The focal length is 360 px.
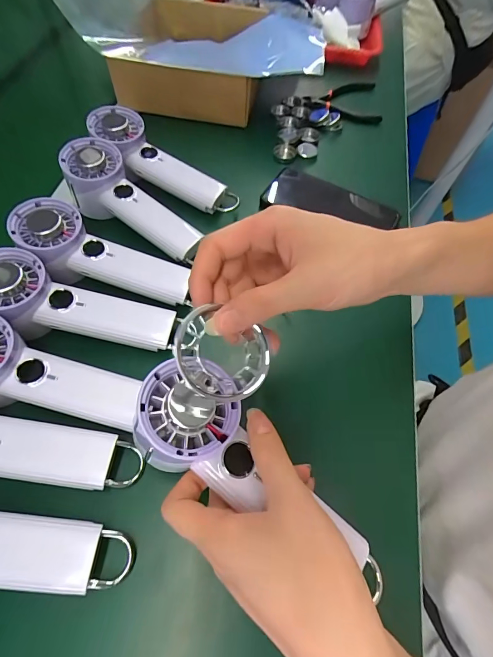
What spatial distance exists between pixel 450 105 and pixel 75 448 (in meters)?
1.499

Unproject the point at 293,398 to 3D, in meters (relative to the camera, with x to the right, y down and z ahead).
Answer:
(0.048, 0.071, 0.358)

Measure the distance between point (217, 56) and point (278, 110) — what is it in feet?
0.574

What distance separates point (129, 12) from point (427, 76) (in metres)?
0.940

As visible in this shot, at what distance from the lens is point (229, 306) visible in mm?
205

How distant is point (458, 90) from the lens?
1163 mm

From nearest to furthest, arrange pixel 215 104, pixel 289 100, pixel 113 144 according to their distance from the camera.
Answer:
pixel 113 144 → pixel 215 104 → pixel 289 100

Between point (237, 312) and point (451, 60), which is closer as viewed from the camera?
point (237, 312)

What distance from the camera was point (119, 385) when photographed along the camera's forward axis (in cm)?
28.7

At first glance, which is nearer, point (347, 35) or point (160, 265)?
point (160, 265)

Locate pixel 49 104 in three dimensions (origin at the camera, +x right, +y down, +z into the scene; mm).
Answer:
(-521, -593, 935)

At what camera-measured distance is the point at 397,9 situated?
28.62 inches

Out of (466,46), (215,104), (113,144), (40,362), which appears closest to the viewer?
(40,362)

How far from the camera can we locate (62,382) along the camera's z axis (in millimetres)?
279

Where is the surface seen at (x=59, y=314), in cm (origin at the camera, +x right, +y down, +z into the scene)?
(-16.2, -1.2, 30.5)

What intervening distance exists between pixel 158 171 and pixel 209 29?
0.355 metres

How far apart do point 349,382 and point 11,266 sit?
0.326 m

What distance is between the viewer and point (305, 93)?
1.912ft

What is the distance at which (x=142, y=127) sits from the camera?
0.416m

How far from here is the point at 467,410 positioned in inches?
11.73

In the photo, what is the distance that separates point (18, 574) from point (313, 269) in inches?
10.37

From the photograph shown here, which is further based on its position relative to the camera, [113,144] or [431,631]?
[113,144]

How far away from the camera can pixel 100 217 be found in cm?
40.8
